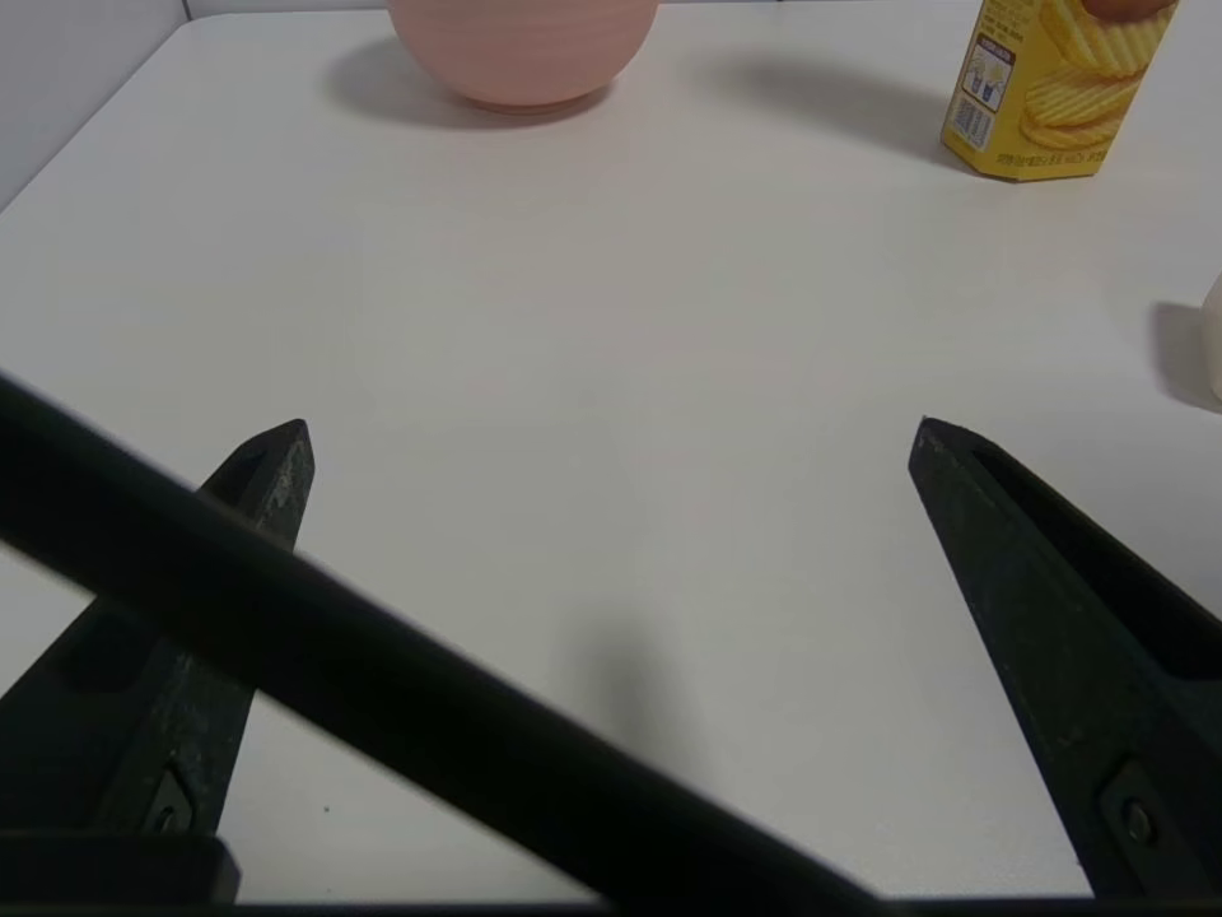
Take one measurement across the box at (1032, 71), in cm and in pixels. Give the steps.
Real size ≈ 6.9 cm
Edges: (968, 51), (1131, 103)
Size in the image = √((1131 - 968)² + (103 - 51)²) = 171 px
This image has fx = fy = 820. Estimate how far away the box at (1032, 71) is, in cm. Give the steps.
Depth = focal length × real size / size in the image = 820 × 6.9 / 171 = 33.1 cm
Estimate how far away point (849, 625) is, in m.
0.203
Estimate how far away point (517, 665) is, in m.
0.199
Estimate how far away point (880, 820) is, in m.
0.169
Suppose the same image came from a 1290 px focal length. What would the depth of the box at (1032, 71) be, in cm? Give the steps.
Depth = focal length × real size / size in the image = 1290 × 6.9 / 171 = 52.1 cm
